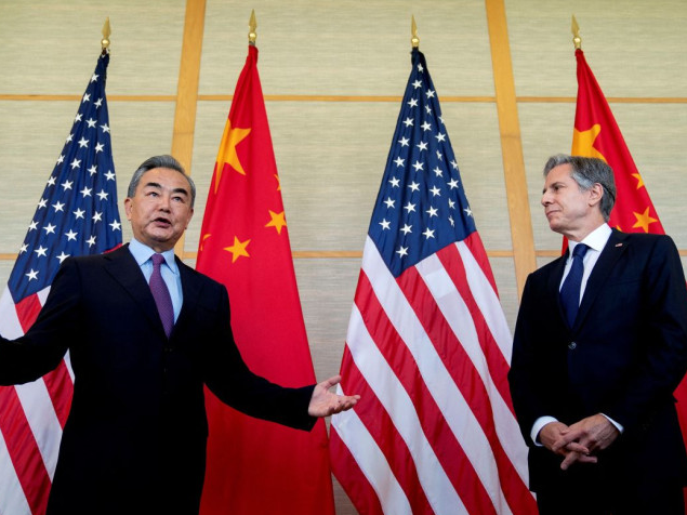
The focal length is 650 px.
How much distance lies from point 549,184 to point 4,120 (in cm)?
270

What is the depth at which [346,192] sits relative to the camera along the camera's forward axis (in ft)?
10.6

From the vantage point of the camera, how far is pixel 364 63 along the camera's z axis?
352 centimetres

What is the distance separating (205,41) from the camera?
3.51 metres

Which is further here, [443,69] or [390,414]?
[443,69]

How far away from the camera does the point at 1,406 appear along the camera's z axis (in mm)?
2302

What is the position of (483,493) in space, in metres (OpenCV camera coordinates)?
(0.51, 0.86, 2.34)

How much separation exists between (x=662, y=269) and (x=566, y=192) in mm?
424

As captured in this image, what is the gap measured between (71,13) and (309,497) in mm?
2902

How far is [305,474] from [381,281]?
784 millimetres

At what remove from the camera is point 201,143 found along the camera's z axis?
10.8 feet

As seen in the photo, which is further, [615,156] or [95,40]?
[95,40]

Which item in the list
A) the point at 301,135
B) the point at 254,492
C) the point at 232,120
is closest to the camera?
the point at 254,492

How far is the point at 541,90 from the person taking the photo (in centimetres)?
349

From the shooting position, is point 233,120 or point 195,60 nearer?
point 233,120

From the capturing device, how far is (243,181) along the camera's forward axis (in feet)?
8.94

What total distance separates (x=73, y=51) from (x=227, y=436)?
2331mm

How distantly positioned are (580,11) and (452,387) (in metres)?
2.46

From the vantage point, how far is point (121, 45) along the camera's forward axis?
3.48 m

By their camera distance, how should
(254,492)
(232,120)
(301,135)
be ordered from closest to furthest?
1. (254,492)
2. (232,120)
3. (301,135)

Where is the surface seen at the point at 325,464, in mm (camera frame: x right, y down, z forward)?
(-67, 751, 2338)

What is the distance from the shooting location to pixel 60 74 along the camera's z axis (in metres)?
3.41

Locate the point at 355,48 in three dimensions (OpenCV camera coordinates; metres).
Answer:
(0.07, -1.15, 3.55)
